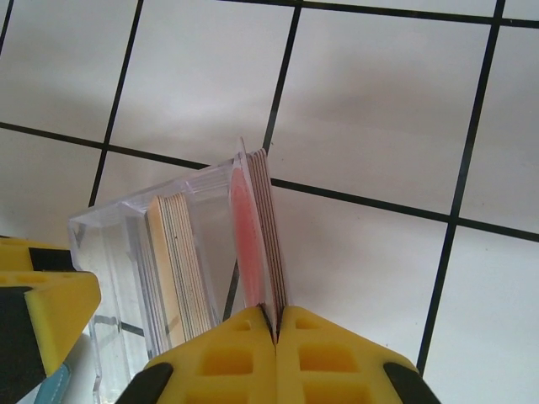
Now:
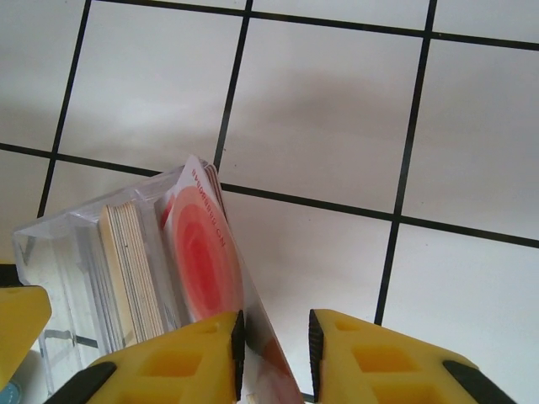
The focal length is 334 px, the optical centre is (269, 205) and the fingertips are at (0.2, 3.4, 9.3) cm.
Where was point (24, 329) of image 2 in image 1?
[77, 313]
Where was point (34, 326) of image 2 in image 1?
[86, 311]
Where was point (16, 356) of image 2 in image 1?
[68, 339]
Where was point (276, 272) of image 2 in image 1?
[321, 270]
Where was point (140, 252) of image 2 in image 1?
[189, 244]
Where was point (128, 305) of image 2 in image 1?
[175, 296]
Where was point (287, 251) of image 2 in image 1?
[334, 249]
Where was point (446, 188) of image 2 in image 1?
[511, 190]
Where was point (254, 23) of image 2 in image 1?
[304, 14]
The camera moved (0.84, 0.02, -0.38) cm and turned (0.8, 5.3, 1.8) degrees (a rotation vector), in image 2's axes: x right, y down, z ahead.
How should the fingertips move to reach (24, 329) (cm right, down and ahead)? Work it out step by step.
Same point in image 1: (77, 313)
Lens distortion: small, but the parallax is too slight for a reliable depth
Depth by eye ≈ 13.5 cm
Right of the camera = (x − centre x) × depth / focal length = (24 − 269) × 13.5 / 334 = -9.9 cm
Down from the camera = (y − centre y) × depth / focal length = (329 − 205) × 13.5 / 334 = 5.0 cm
From the fingertips = (right, down, depth) − fingertips = (-9.9, 5.0, 13.5) − (0.2, 3.4, 9.3) = (-10.1, 1.6, 4.2) cm
Between the fingers? no
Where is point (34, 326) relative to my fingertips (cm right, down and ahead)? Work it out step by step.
Same point in image 1: (86, 311)
Lens distortion: small, but the parallax is too slight for a reliable depth
Depth by eye ≈ 14.0 cm
Right of the camera ≈ -10.0 cm
Down from the camera ≈ 5.2 cm
From the fingertips = (right, down, depth) − fingertips = (-10.0, 5.2, 14.0) − (0.2, 3.4, 9.3) = (-10.2, 1.8, 4.7) cm
Between the fingers? no
